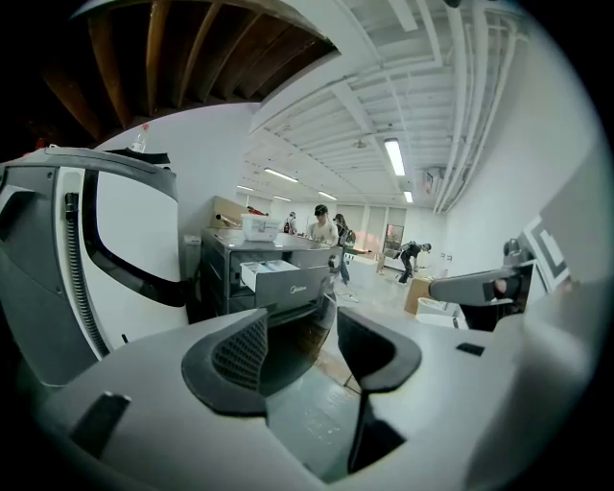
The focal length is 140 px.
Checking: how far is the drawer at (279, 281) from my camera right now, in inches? It's 10.9 in away.
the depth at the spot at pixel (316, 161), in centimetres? It's roughly 315.8 cm from the lens.
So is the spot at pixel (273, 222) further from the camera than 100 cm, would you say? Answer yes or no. no
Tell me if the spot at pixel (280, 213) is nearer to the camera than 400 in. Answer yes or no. yes
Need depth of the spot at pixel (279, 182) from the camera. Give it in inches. Maybe 177.6 in.
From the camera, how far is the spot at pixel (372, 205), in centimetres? The camera is 476.1 cm from the spot at pixel (372, 205).
